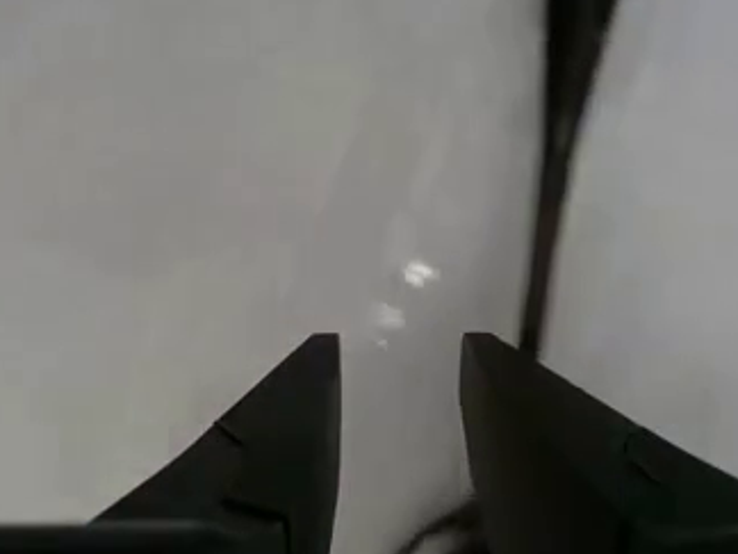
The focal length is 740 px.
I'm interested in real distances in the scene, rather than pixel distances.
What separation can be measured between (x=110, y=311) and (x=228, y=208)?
29 mm

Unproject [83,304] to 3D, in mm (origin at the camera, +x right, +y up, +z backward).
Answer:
(-53, -5, -137)

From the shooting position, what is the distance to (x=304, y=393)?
0.08 m

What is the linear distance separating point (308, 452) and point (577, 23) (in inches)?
3.74

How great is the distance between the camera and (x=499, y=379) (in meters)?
0.09

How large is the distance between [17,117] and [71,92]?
0.01 m

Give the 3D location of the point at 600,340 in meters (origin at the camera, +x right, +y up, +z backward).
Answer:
(0.039, -0.011, -0.125)

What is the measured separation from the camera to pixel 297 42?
0.14 metres

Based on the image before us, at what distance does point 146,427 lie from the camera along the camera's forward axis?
0.434 ft

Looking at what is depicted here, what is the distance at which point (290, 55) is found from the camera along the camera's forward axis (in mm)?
138

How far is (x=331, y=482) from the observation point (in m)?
0.09

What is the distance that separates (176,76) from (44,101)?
2.8 centimetres

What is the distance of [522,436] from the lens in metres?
0.08

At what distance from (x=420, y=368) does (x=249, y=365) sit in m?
0.03

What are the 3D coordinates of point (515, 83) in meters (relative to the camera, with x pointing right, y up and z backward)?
(0.026, 0.035, -0.133)

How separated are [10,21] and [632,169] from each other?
0.12m

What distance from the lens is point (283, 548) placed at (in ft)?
0.19

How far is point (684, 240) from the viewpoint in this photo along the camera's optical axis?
4.95 inches
